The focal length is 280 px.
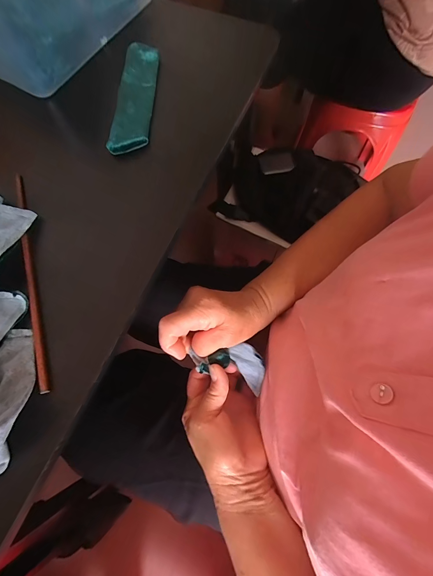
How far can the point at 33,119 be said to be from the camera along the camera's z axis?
35.5cm

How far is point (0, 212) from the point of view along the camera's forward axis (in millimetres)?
274

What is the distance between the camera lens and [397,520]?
0.477 ft

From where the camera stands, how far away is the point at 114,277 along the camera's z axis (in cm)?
29.6

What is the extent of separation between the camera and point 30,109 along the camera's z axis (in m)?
0.350

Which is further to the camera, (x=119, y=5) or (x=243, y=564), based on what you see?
(x=119, y=5)

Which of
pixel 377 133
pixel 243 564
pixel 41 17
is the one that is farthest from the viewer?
pixel 377 133

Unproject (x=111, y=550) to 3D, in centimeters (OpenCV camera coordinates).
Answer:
(-31.8, 80.2, 85.1)

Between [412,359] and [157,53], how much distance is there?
44.4cm

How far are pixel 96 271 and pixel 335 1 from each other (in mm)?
755

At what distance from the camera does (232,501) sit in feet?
0.819

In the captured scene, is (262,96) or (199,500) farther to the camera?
(262,96)

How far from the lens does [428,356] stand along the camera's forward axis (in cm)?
16.6

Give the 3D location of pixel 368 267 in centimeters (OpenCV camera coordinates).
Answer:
(12.1, -1.6, 22.1)

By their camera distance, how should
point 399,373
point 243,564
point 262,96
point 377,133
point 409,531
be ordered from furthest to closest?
1. point 262,96
2. point 377,133
3. point 243,564
4. point 399,373
5. point 409,531

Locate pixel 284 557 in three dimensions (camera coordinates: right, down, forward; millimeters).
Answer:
(56, 222, 229)

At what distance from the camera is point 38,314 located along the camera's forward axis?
0.860 feet

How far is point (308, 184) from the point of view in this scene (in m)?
0.594

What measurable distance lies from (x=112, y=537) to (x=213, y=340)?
97.8cm

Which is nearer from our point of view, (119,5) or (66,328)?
(66,328)

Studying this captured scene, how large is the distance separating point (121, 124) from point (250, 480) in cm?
40.4

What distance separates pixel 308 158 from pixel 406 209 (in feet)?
1.303

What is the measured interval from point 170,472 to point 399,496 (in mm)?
270
